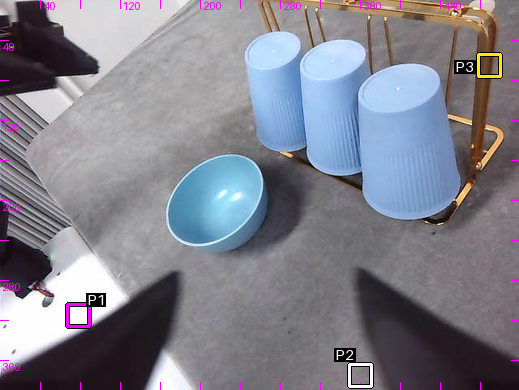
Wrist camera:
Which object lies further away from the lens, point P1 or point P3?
Point P1.
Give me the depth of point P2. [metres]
About 0.304m.
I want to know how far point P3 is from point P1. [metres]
About 0.501m.
